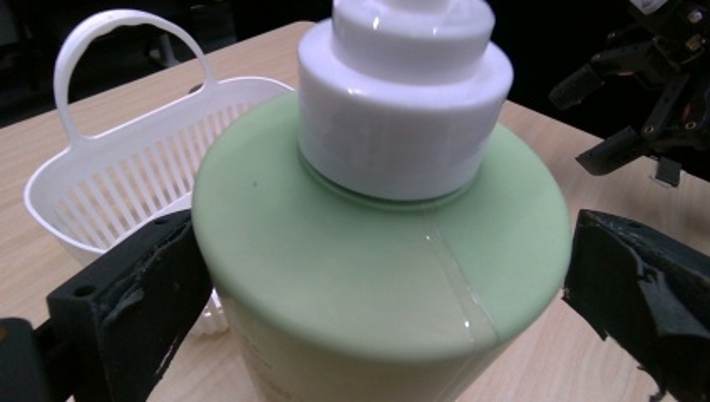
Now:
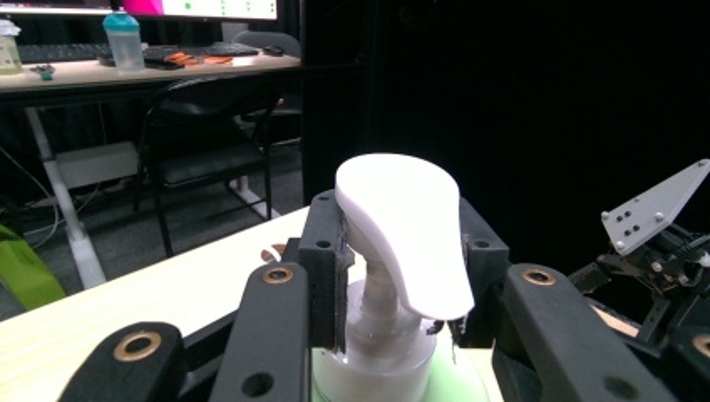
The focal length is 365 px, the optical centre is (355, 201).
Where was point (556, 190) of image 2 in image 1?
[518, 32]
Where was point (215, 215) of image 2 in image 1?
hidden
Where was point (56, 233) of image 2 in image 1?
out of view
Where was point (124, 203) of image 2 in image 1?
[18, 83]
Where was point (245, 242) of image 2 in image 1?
[164, 82]
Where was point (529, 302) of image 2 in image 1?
on the gripper
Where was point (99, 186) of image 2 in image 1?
out of view
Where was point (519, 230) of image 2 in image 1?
hidden
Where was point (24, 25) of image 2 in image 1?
out of view
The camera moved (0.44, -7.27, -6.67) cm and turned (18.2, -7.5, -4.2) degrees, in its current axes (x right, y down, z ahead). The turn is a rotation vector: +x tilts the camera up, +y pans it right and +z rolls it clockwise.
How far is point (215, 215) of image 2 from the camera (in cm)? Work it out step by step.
In image 1: hidden, so can't triangulate
Estimated depth: about 172.9 cm
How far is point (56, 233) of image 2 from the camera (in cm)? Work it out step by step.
In image 1: out of view, so can't triangulate
Estimated depth: about 155.8 cm
